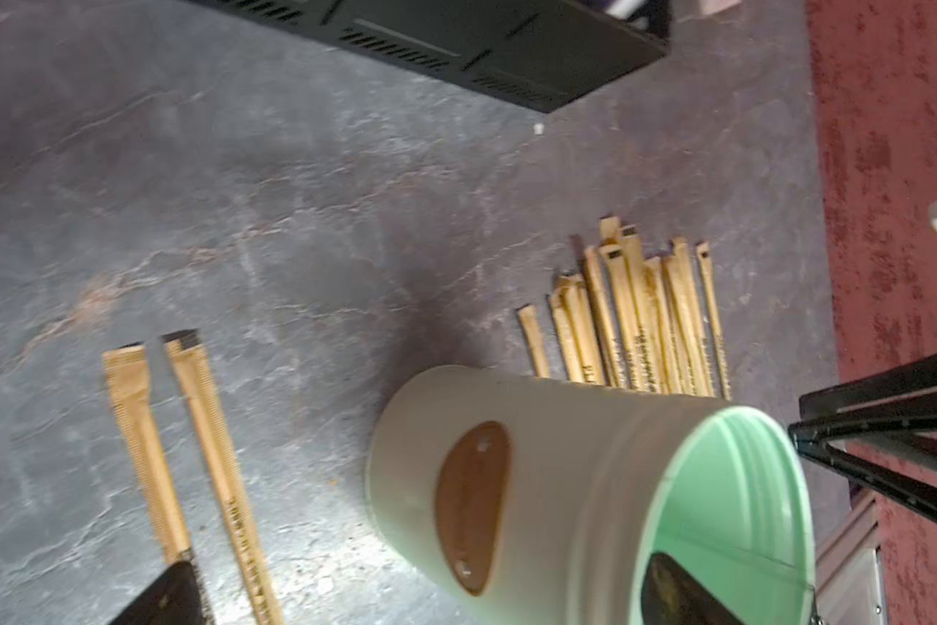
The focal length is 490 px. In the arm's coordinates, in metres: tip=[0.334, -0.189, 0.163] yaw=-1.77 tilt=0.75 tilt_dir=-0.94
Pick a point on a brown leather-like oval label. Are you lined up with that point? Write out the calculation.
Brown leather-like oval label: pixel (471, 482)
Where the gripper would land if lowered vertically: (244, 442)
Error right in the picture ~ 0.065 m
Error up in the picture ~ -0.006 m
Picture right, in the arm's axes = (cos(yaw), sin(yaw)) = (cos(-1.77), sin(-1.77)) = (-0.198, -0.980)
Picture up, in the arm's axes = (-sin(yaw), cos(yaw)) = (0.980, -0.198)
Move = error right * picture right + error up * picture up = 0.065 * (-0.198, -0.980) + (-0.006) * (0.980, -0.198) = (-0.019, -0.063) m
Goal = tip + move = (0.334, -0.189) + (-0.019, -0.063) = (0.315, -0.252) m
Length of the move = sqrt((-0.019)**2 + (-0.063)**2) = 0.066 m
Lined up (within 0.02 m)? 0.066 >= 0.02, so no
